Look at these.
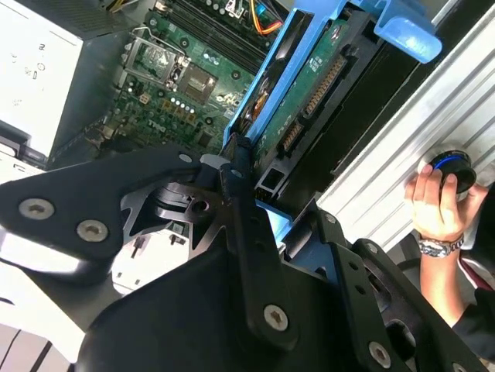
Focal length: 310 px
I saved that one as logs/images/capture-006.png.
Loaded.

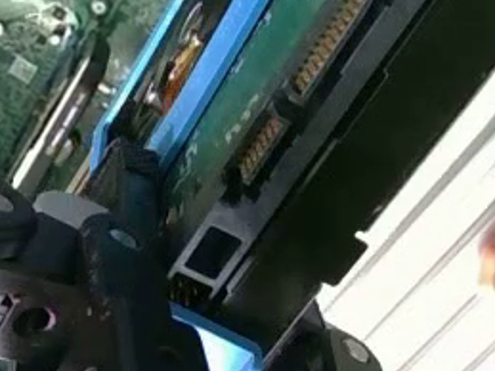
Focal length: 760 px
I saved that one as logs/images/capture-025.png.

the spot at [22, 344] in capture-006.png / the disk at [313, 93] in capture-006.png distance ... 1475 millimeters
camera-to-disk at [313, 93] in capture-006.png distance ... 111 millimeters
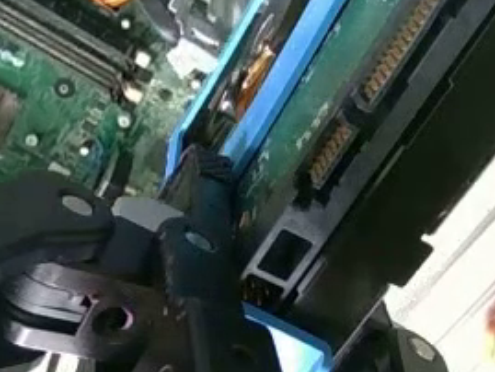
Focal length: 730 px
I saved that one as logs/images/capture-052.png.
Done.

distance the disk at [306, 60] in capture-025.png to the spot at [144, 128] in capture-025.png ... 66 millimeters
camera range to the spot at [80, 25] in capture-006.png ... 275 millimeters
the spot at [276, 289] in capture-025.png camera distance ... 125 millimeters
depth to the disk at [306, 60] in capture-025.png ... 115 millimeters
